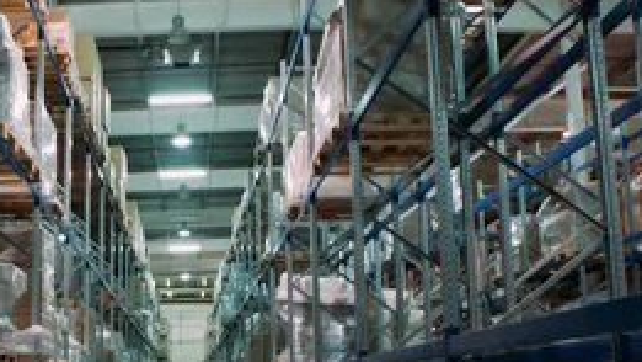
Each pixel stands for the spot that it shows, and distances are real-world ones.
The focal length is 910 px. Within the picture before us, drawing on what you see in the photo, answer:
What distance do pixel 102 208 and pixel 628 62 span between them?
22.5 feet

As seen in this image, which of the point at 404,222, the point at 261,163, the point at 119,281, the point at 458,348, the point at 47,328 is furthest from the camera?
the point at 119,281

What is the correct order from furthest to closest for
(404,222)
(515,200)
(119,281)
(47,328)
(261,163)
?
(119,281) > (261,163) > (404,222) > (515,200) > (47,328)

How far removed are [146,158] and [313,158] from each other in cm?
1561

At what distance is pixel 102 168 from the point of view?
12127mm

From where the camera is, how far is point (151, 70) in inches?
666

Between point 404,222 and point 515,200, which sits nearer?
point 515,200

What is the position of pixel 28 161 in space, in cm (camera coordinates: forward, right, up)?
(681, -226, 16)

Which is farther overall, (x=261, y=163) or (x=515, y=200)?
(x=261, y=163)

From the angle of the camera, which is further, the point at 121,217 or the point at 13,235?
the point at 121,217

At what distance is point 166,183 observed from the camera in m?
23.8

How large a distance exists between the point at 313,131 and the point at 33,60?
3037mm

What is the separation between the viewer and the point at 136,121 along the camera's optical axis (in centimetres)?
1857

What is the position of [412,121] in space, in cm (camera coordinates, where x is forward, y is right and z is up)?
(628, 58, 39)

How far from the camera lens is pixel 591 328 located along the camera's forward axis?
105 inches

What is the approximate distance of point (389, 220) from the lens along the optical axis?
26.9 ft

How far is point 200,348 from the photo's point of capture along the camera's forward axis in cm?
3832

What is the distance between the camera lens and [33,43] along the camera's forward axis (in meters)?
8.69

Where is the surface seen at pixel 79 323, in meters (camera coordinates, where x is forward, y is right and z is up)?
(10.36, -2.81, -1.68)

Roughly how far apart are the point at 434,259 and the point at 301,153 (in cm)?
183

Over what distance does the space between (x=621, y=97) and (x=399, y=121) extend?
5991 mm

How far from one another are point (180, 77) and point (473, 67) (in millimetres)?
9361

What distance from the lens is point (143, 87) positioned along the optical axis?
17.8 metres
